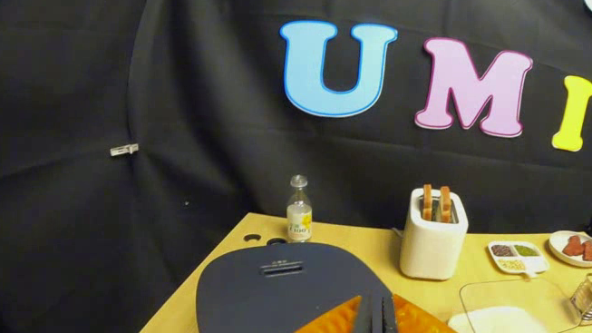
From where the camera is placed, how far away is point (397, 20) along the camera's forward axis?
2.277 feet

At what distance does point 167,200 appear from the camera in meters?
0.93

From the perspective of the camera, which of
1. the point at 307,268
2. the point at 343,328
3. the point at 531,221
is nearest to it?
the point at 343,328

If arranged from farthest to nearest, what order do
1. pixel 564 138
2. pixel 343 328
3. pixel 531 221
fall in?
pixel 531 221, pixel 564 138, pixel 343 328

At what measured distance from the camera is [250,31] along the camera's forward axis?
0.79 meters

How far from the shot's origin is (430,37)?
0.69m

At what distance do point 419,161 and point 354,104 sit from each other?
266mm

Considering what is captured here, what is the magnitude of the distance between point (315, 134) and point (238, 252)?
511 millimetres

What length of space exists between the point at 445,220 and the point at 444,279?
0.541 feet

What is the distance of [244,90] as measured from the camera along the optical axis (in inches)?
32.18

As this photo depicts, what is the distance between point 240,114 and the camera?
837 mm

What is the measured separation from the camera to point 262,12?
2.529ft

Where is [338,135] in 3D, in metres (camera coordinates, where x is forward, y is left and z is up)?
(0.806, -0.118, 0.099)

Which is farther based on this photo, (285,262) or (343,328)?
(285,262)

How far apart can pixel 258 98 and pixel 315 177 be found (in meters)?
0.31

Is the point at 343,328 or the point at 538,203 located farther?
the point at 538,203

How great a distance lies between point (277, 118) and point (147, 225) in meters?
0.62

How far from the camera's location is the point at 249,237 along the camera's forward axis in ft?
2.45

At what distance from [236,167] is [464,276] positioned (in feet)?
2.34

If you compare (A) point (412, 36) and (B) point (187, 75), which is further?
(B) point (187, 75)

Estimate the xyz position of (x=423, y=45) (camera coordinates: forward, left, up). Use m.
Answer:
(0.697, -0.341, 0.396)

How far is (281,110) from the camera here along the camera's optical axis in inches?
32.29

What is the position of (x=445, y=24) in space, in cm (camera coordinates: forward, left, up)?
(66.1, -40.0, 47.4)
